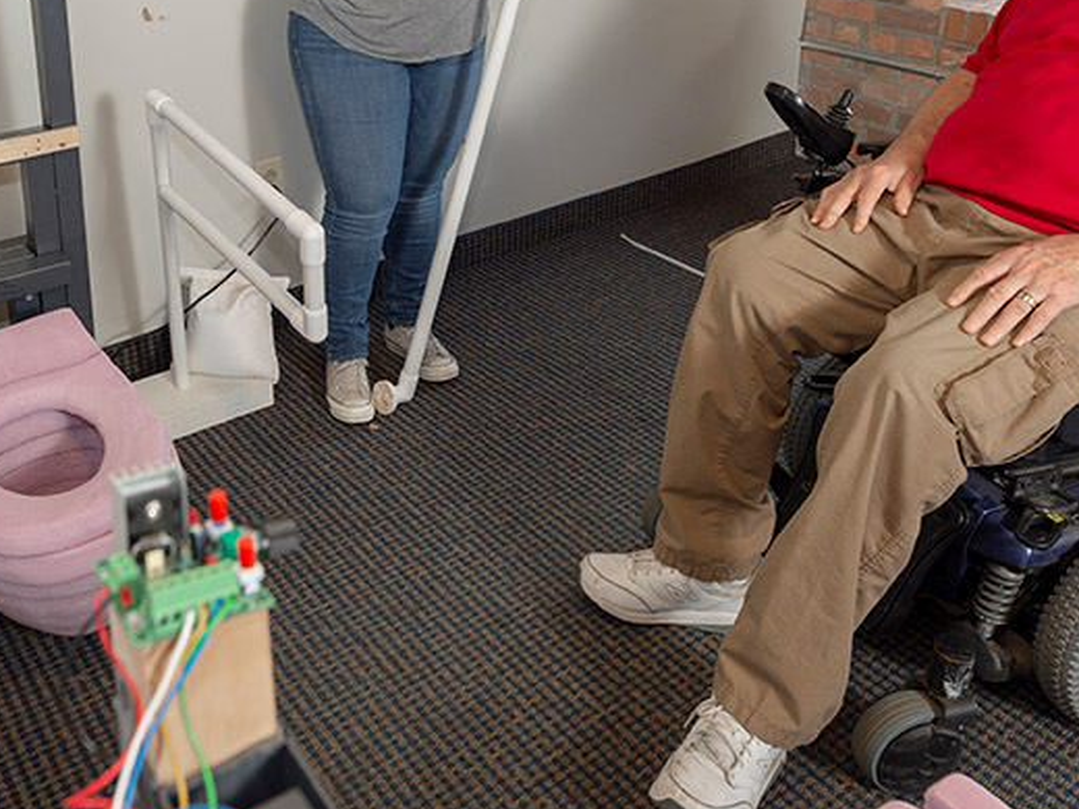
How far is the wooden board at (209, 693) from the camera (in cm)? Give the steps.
Opposite edges: (266, 610), (161, 785)
Actual size: about 11.3 cm
Size in pixels = sqrt((266 - 161)^2 + (785 - 610)^2) = 204 px
Focal length: about 1230 px
Distance from the camera = focal length * actual size / size in pixels = 1230 * 11.3 / 204 = 68.1 cm
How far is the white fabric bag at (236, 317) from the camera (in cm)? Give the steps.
Opposite edges: (230, 269), (230, 377)
Actual size: about 21.0 cm
Size in pixels = 377 - 269 = 108 px
Distance from the camera = focal length * actual size / size in pixels = 1230 * 21.0 / 108 = 239.2 cm
